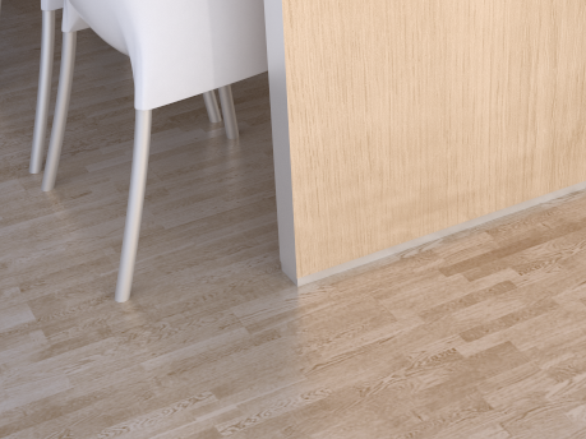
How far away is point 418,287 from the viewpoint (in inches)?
83.6

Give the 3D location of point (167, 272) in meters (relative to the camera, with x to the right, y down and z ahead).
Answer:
(-0.24, 0.10, 2.20)

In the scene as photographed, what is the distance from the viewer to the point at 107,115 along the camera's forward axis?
2.79 meters

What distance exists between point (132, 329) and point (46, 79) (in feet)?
2.35

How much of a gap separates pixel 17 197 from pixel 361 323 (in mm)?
882

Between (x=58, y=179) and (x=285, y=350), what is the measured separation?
82cm

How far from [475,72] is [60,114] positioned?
2.92ft

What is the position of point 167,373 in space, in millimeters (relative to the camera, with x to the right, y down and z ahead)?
(-215, 263, 1944)

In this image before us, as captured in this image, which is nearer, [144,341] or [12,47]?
[144,341]

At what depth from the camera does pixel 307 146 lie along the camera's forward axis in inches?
78.6

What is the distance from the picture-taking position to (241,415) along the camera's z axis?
1.85m

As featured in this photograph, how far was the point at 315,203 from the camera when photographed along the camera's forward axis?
2.07 m

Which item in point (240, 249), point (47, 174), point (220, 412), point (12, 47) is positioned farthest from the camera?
point (12, 47)

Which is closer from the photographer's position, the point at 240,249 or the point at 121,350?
the point at 121,350

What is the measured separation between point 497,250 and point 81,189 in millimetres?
915

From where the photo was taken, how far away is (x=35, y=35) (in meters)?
3.27

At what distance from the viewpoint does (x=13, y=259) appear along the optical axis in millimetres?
2264

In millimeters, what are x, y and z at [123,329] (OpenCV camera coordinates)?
(-308, 200, 2051)

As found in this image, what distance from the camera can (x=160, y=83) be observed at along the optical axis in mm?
1976

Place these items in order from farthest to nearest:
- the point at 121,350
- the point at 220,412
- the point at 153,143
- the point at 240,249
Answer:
1. the point at 153,143
2. the point at 240,249
3. the point at 121,350
4. the point at 220,412

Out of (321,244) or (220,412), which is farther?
(321,244)

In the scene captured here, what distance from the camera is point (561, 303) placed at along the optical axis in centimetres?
206

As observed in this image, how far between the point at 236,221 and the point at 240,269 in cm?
18
